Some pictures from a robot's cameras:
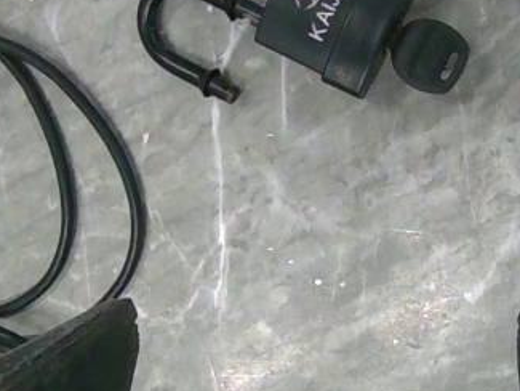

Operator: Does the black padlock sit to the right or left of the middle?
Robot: right
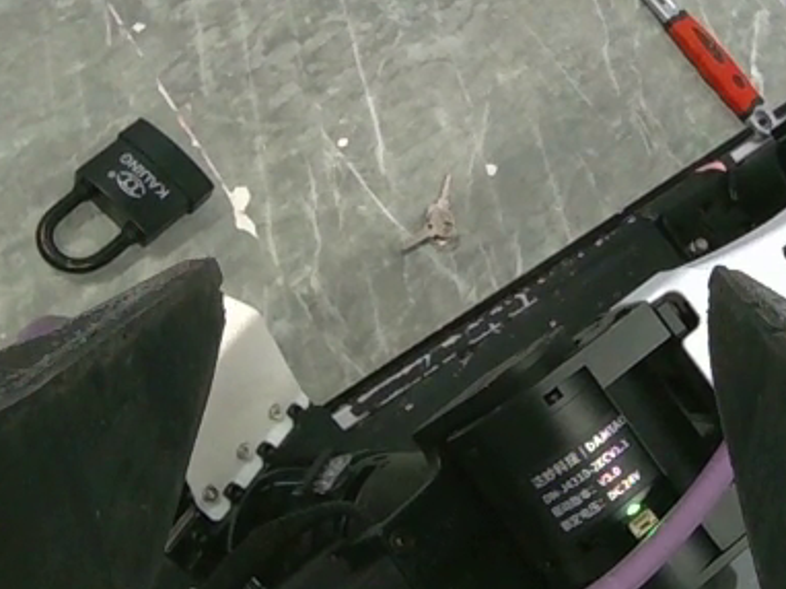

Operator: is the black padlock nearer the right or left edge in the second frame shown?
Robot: left
